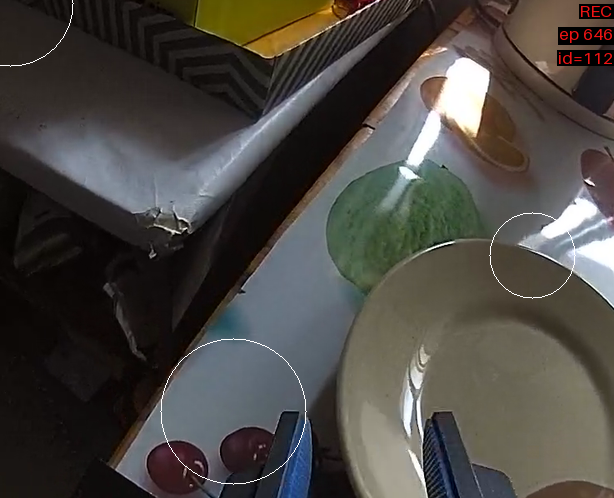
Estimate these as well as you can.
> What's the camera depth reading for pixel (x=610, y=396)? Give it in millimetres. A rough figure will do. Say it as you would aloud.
One hundred seventy-eight millimetres.
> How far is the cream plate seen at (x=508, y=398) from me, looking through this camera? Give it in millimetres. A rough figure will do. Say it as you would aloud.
One hundred seventy-two millimetres.
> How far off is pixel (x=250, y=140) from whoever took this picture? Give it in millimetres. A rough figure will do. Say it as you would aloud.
Two hundred thirty-five millimetres.
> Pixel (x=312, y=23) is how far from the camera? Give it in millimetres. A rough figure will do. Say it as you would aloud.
Three hundred eleven millimetres.
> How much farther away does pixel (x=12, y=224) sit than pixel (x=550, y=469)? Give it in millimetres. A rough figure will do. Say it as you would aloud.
Three hundred one millimetres.
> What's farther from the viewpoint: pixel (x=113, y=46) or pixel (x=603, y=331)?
Pixel (x=113, y=46).
